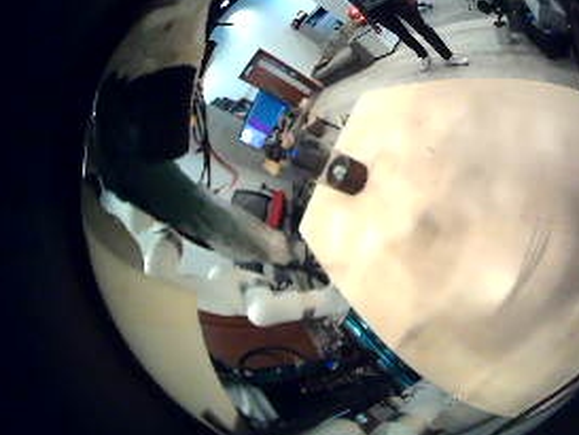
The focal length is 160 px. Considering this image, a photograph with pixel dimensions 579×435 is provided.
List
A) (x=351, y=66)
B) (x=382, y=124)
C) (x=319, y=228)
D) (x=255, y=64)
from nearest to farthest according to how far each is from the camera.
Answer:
(x=382, y=124) < (x=319, y=228) < (x=351, y=66) < (x=255, y=64)

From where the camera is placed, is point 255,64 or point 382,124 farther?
point 255,64

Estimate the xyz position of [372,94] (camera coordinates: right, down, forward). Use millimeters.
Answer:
(306, -533, 490)

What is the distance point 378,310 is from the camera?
345 mm

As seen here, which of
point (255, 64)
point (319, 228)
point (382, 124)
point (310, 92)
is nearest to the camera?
point (382, 124)

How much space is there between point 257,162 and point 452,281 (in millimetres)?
2795

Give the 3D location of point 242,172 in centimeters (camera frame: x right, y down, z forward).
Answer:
(-77.2, -66.2, 261.9)

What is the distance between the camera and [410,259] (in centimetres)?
28.2

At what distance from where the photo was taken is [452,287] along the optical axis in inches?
7.27

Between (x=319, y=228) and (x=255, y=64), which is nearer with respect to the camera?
(x=319, y=228)

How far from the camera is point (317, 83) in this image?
316.1 centimetres

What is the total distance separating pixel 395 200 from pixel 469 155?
0.215m

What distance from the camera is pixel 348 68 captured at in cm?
212.8

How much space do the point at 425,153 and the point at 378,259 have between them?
0.305 meters

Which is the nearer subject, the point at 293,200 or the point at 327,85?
the point at 293,200

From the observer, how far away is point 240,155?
100.07 inches

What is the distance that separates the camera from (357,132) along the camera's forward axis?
53.9cm

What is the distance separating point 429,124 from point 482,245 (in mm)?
334

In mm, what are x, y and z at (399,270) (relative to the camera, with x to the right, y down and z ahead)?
(237, 138, 306)

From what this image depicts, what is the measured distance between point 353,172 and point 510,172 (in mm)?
401

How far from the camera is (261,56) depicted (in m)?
2.669

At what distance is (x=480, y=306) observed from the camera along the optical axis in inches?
4.99

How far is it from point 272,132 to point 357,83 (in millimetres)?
1702
